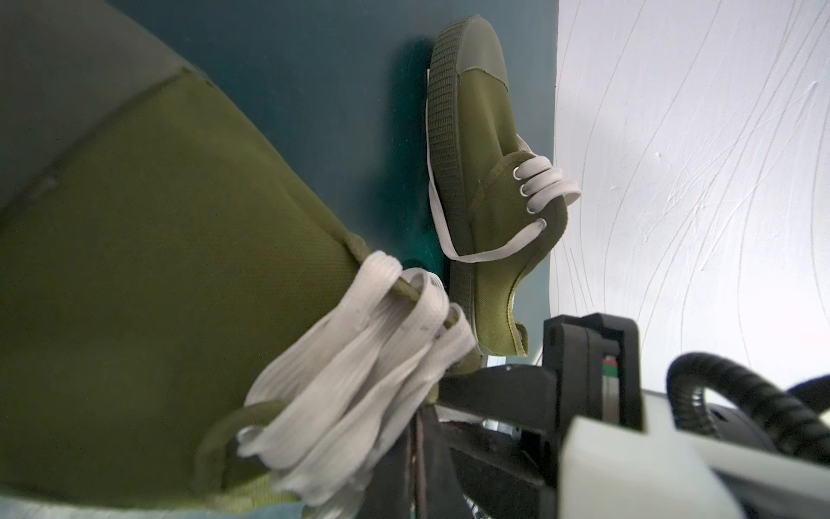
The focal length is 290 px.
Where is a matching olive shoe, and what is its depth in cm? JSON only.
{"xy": [485, 180], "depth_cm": 20.2}
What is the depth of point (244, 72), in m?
0.121
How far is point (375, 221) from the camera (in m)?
0.188
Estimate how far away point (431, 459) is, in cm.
6.9
